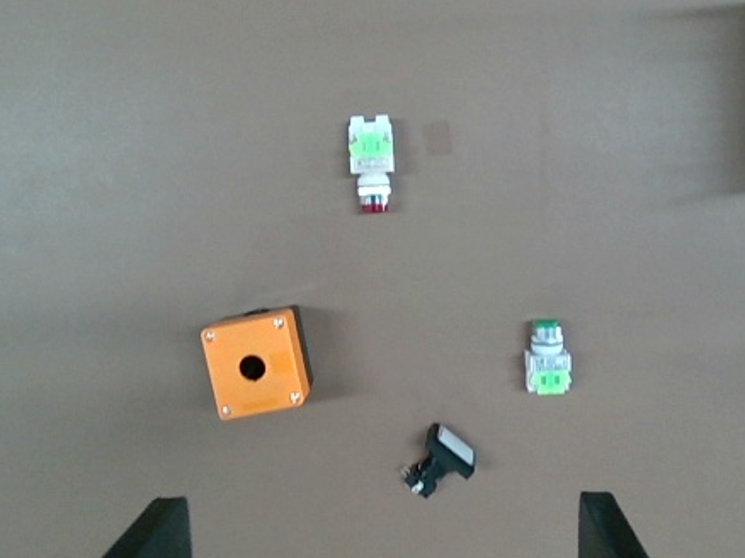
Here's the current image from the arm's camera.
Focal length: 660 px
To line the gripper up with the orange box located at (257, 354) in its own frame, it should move 5.2 inches left and 1.9 inches down.
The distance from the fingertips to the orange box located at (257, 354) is 15.8 inches.
